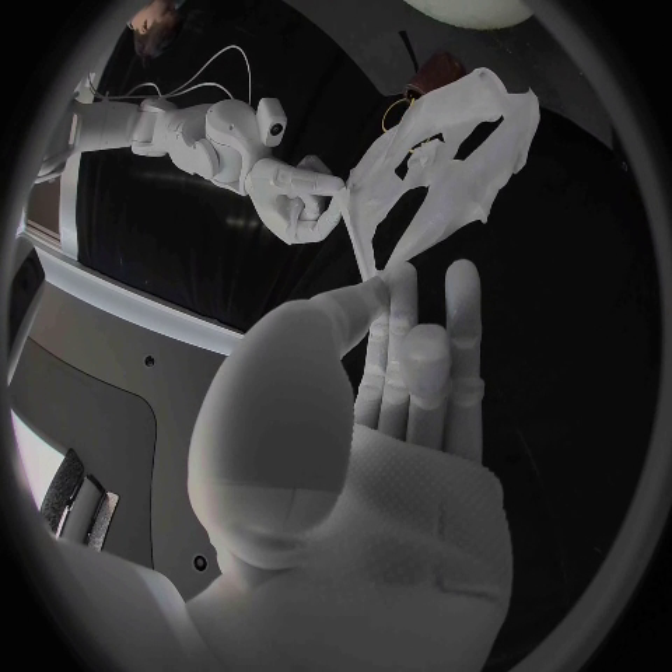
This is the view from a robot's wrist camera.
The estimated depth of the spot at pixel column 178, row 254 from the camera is eighty-eight centimetres.
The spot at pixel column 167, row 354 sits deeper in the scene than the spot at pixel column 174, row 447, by nineteen centimetres.
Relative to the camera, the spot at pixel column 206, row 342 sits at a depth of one hundred twenty-one centimetres.
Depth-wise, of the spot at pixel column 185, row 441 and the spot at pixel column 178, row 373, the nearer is the spot at pixel column 185, row 441.
